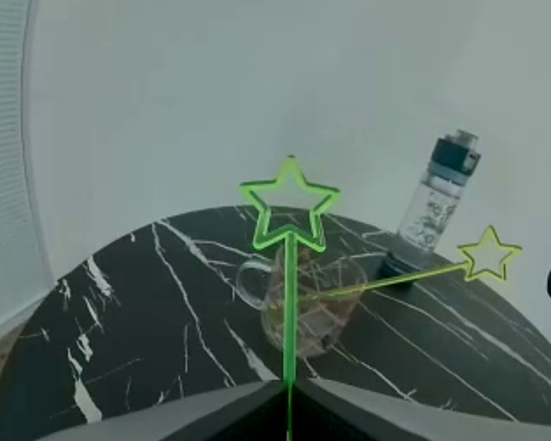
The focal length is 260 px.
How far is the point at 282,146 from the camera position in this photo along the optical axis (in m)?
0.730

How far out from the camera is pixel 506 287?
2.199ft

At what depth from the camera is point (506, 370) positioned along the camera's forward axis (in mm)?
268

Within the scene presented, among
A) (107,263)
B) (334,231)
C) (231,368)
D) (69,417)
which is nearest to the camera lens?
(69,417)

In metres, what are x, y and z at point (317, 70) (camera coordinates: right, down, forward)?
(0.105, -0.393, 0.644)

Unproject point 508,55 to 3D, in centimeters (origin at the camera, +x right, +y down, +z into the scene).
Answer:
(58.7, -44.4, 48.8)

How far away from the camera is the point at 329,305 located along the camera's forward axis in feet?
0.698

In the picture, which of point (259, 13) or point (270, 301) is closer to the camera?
point (270, 301)

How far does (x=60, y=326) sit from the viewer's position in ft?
0.679

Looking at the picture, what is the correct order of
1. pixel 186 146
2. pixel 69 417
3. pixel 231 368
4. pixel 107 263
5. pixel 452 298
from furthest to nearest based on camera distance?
pixel 186 146 → pixel 452 298 → pixel 107 263 → pixel 231 368 → pixel 69 417

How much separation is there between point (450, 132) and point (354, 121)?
258 millimetres

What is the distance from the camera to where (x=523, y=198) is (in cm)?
58.2

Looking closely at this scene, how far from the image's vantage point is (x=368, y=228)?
2.037ft

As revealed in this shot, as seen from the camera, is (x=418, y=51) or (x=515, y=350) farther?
(x=418, y=51)

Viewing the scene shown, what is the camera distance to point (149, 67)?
2.231 ft

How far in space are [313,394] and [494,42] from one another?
85.7cm

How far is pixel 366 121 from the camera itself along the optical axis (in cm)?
65.9

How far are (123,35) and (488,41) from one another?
993mm

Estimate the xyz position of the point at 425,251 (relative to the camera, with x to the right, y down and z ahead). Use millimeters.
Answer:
(245, 47, 391)

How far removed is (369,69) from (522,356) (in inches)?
27.79

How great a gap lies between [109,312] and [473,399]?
16.52 inches

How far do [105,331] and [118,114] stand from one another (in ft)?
2.487

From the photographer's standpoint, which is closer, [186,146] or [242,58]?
[242,58]
